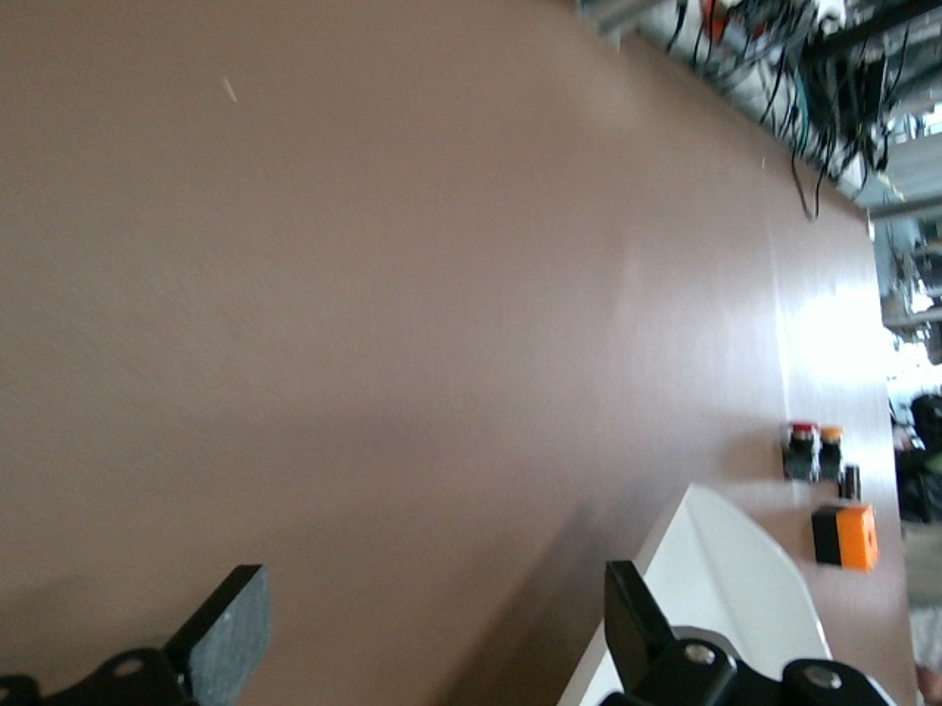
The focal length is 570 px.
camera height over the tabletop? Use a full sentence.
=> The camera is 25 centimeters above the tabletop.
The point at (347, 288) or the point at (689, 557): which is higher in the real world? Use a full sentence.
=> The one that's higher is the point at (689, 557).
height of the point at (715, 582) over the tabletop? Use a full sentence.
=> The point at (715, 582) is 7 centimeters above the tabletop.
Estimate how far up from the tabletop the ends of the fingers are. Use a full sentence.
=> The fingertips are 12 centimeters off the tabletop.
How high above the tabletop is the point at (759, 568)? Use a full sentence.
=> The point at (759, 568) is 10 centimeters above the tabletop.
